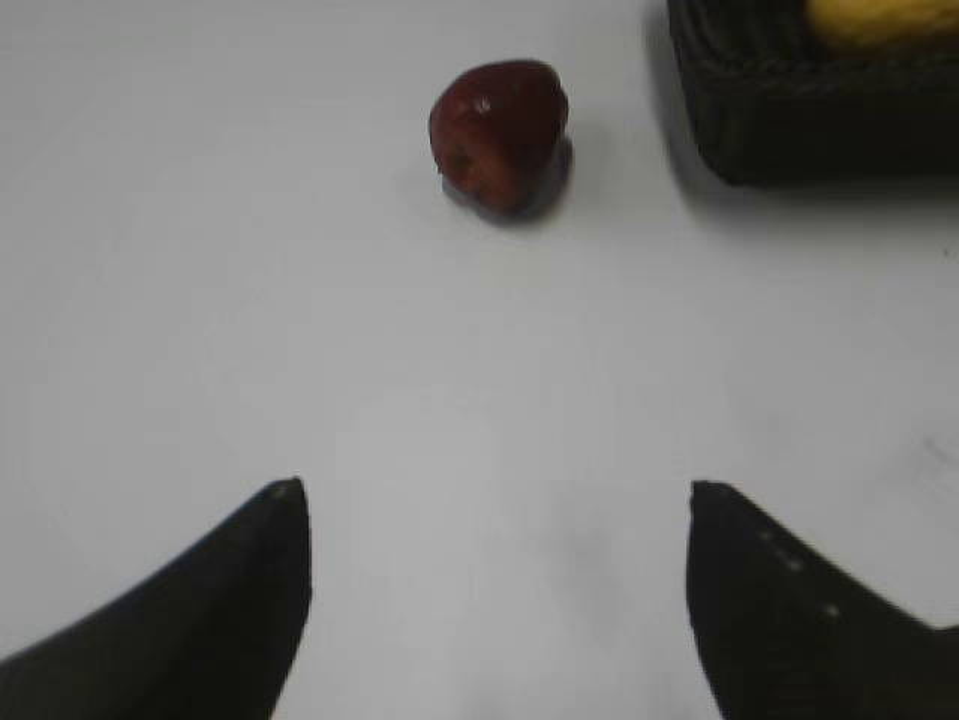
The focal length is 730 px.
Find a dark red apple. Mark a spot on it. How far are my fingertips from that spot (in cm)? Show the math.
Where the fingertips would meet: at (497, 538), depth ≈ 12.0 cm
Dark red apple: at (501, 132), depth ≈ 37.4 cm
Ahead = object depth - fingertip depth = 37.4 - 12.0 = 25.4 cm
Right of the fingertips ≈ 0.7 cm
Down from the fingertips ≈ -13.7 cm
Total distance = √(ahead² + right² + down²) = √(25.4² + 0.7² + (-13.7)²) = 28.9 cm
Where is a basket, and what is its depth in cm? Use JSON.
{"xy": [811, 129], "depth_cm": 36.6}
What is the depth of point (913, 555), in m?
0.32
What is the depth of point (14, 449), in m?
0.37
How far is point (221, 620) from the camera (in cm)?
8.6
